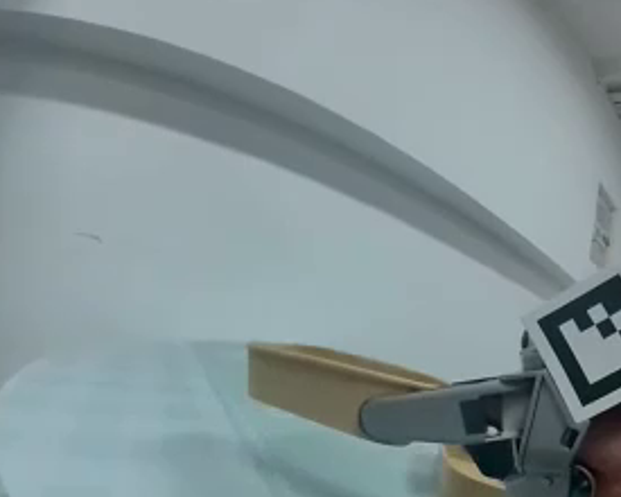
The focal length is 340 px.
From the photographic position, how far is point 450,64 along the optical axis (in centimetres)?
132.8

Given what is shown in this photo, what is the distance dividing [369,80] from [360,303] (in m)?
0.77

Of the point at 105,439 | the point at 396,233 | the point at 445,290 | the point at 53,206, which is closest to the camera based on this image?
the point at 105,439

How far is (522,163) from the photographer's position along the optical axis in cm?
155.0

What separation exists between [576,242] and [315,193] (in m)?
1.75

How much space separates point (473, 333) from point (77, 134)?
5.760 feet

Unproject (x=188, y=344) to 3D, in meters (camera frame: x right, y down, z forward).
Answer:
(-0.338, 0.247, 0.883)

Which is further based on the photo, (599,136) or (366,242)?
(599,136)

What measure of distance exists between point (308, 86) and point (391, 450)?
98.5 cm

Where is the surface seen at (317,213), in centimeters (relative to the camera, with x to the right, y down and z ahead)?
(2.3, -12.0, 119.7)

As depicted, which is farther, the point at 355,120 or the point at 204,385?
the point at 355,120

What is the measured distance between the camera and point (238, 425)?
0.39 metres

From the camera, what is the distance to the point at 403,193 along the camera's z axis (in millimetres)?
1379

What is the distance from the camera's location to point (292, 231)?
1154 millimetres

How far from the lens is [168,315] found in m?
0.96

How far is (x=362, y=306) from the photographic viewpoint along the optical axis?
49.63 inches

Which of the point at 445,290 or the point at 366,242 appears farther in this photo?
the point at 445,290

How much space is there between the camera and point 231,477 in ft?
0.86

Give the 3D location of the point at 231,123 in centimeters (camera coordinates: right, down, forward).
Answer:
(-23.9, -39.1, 108.2)

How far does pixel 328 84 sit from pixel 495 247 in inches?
46.23

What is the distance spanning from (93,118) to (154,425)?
2.958 ft

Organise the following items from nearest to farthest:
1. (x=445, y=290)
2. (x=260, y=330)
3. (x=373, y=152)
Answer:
(x=260, y=330) < (x=373, y=152) < (x=445, y=290)

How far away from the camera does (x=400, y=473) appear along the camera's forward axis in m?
0.33
